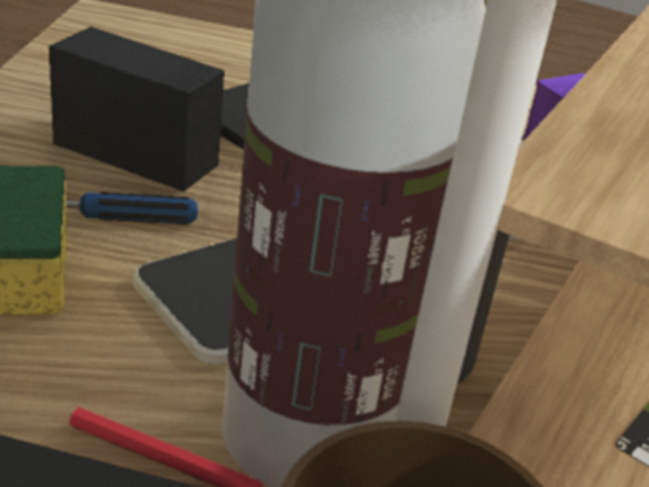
- how much behind the surface at [528, 346] is the surface at [524, 266]
Give it in cm.
- 7.4 centimeters
- At what distance from the camera does the surface at [2, 318] appear, in cm?
- 46.0 centimeters
- How much distance separates the camera from the surface at [379, 385], in cm?
- 36.5 centimeters
- From the camera's viewpoint, is the surface at [508, 35] closer in than the surface at [190, 468]?
- yes
- Quick one: depth of the surface at [252, 376], in cm?
- 37.1 centimeters
